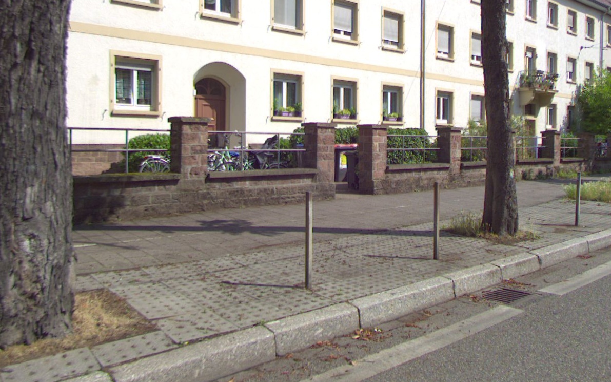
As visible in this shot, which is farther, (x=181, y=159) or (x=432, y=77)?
(x=432, y=77)

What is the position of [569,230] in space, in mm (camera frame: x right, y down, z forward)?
(4194, 604, 8055)

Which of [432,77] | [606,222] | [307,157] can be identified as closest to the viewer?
[606,222]

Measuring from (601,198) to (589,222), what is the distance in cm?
286

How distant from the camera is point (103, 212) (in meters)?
7.99

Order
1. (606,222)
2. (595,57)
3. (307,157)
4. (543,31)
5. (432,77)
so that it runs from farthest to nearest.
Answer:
(595,57) → (543,31) → (432,77) → (307,157) → (606,222)

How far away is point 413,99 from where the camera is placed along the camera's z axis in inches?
851

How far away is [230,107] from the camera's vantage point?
16.7m

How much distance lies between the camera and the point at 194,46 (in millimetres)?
15153

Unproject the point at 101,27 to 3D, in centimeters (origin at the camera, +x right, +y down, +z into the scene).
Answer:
(-545, -421, 1346)

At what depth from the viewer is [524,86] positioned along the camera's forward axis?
2694 centimetres

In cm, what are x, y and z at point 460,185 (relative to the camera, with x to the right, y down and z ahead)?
(423, -14, 1380)

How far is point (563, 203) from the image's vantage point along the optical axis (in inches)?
422

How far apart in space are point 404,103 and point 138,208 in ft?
49.8

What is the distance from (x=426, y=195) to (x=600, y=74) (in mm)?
26334

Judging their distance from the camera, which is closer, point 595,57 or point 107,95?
point 107,95

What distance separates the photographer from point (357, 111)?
1964 centimetres

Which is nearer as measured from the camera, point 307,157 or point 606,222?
point 606,222

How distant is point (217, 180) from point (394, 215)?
10.5 ft

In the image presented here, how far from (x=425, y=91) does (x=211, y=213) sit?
1559cm

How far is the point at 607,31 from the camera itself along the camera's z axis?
34.0 meters

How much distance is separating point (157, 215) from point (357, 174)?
5622 mm

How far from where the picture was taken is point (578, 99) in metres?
31.7
